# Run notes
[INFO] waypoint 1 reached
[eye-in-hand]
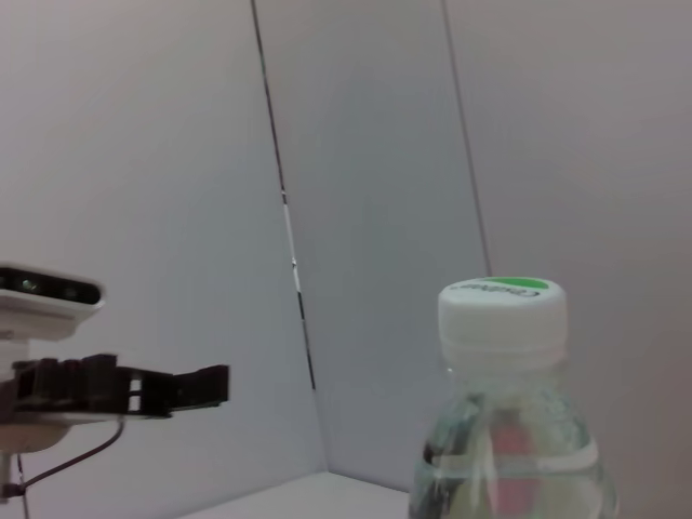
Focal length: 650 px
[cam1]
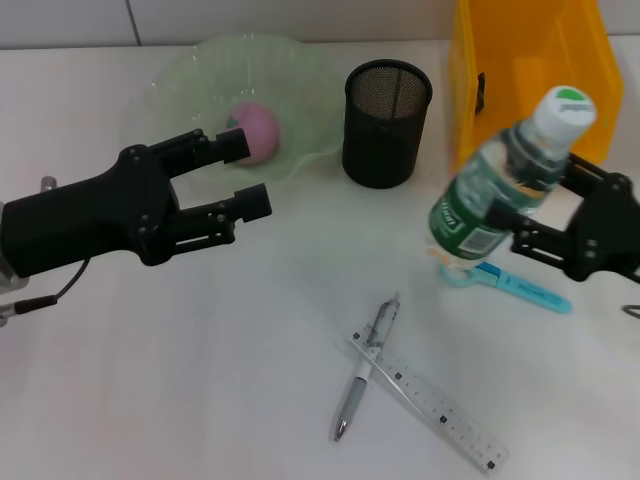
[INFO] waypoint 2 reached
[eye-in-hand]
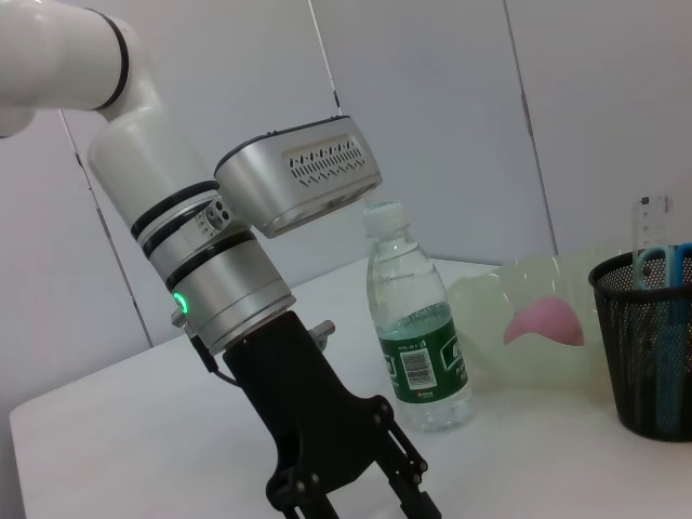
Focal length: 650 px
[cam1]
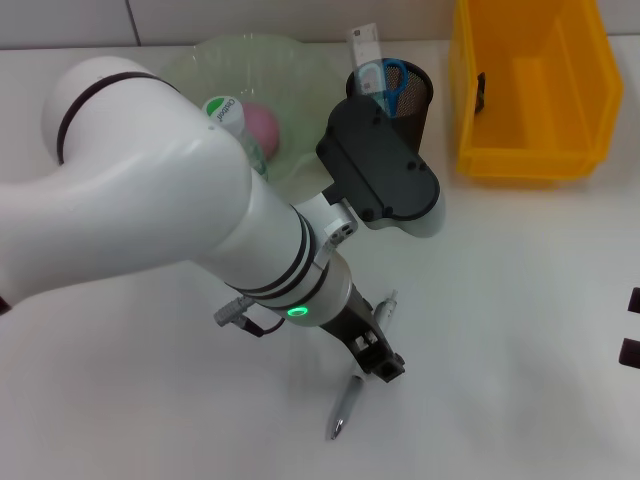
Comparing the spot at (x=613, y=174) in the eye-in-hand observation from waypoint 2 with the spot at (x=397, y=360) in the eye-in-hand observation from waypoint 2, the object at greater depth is the spot at (x=613, y=174) in the eye-in-hand observation from waypoint 2.
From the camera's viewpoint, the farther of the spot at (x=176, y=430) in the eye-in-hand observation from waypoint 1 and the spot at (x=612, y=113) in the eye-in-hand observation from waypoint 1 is the spot at (x=176, y=430) in the eye-in-hand observation from waypoint 1.
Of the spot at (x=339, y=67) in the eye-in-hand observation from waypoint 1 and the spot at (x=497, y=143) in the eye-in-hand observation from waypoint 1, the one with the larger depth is the spot at (x=339, y=67) in the eye-in-hand observation from waypoint 1.
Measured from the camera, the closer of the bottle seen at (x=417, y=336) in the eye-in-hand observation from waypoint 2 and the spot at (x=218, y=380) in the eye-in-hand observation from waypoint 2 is the bottle seen at (x=417, y=336) in the eye-in-hand observation from waypoint 2.
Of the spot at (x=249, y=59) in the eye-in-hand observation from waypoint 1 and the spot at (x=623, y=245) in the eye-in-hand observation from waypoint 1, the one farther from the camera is the spot at (x=249, y=59) in the eye-in-hand observation from waypoint 1.
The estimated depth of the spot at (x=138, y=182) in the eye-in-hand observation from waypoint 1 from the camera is 90.4 cm.
